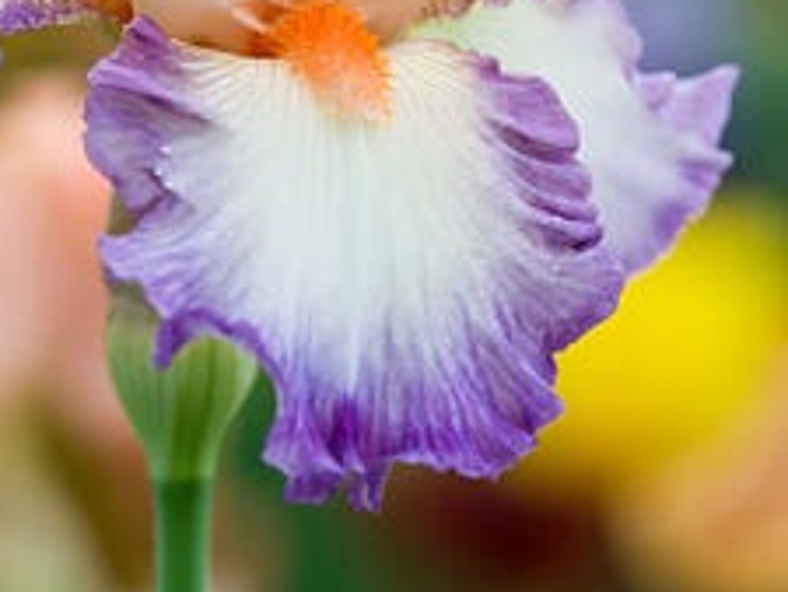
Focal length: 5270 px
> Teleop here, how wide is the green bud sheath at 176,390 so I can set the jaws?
0.018 meters
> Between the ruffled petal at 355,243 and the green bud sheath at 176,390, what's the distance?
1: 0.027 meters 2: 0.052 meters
2
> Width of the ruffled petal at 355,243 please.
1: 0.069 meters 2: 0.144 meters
1
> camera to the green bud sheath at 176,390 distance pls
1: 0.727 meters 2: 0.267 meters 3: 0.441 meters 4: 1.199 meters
1
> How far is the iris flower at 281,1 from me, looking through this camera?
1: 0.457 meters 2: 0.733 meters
2
